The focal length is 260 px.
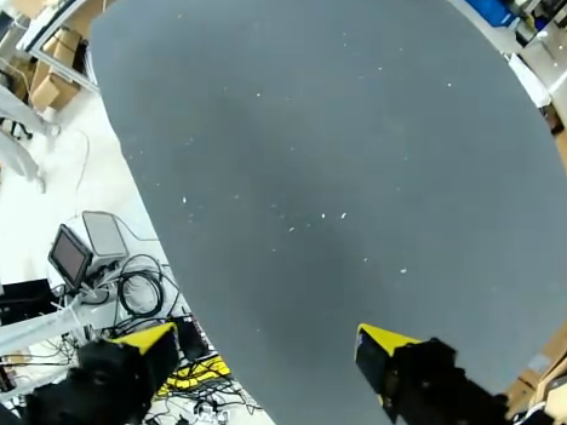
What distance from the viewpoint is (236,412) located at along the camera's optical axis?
981 millimetres

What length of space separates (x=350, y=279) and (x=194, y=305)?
193mm

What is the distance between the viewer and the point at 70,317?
25.52 inches

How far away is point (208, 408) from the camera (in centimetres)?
95.0

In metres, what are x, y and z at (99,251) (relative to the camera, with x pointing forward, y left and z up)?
(0.816, 0.731, -0.144)

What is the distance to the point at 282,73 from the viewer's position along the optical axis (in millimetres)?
307

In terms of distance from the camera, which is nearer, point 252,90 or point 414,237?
point 414,237

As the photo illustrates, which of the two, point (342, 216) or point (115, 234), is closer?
point (342, 216)

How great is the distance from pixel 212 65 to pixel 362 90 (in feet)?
0.701

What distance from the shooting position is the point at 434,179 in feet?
0.907

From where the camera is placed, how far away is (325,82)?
0.986 feet

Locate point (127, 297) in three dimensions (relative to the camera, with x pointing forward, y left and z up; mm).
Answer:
(957, 709, -380)

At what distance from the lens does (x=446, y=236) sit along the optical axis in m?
0.269

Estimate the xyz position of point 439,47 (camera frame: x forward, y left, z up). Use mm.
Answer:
(292, -259, 273)

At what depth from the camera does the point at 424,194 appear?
0.276 meters

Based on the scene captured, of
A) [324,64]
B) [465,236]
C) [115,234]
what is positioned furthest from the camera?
[115,234]

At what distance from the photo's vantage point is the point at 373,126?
290 mm

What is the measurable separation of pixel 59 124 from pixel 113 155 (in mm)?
779

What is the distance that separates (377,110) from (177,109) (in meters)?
0.269

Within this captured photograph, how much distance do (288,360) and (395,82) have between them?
15.22 inches

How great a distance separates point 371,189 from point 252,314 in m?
0.202

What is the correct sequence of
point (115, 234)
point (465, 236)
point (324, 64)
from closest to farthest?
point (465, 236), point (324, 64), point (115, 234)

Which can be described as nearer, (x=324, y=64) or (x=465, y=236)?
(x=465, y=236)
